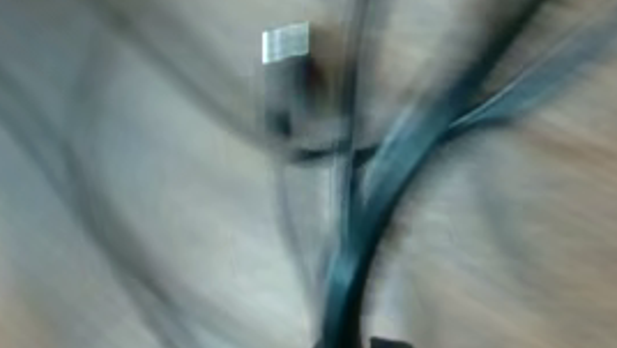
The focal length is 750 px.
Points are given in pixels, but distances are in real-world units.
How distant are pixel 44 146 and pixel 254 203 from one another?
8.7 cm

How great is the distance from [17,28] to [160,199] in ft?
0.23

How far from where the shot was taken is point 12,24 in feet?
0.74

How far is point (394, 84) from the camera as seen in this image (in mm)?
145

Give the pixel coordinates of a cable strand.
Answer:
(357, 243)

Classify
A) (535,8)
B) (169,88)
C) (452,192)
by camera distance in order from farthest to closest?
(169,88) > (452,192) > (535,8)

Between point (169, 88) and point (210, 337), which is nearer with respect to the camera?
point (169, 88)

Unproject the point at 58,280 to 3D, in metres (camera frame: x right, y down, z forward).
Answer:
(-0.082, 0.034, 0.258)

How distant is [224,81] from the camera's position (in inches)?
6.92

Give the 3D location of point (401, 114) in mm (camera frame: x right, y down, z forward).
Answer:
(19, -12, 147)

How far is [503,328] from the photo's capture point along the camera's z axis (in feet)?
0.49

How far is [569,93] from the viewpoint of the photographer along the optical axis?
0.406 feet

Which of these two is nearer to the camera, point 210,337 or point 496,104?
point 496,104

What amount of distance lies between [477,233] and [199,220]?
0.268 ft

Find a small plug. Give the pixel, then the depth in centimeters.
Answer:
(288, 47), 16.0 centimeters

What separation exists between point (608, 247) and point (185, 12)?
4.23 inches

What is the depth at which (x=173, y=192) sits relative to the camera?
202 millimetres

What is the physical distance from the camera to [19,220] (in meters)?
0.26

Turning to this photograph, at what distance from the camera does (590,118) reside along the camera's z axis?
4.84 inches
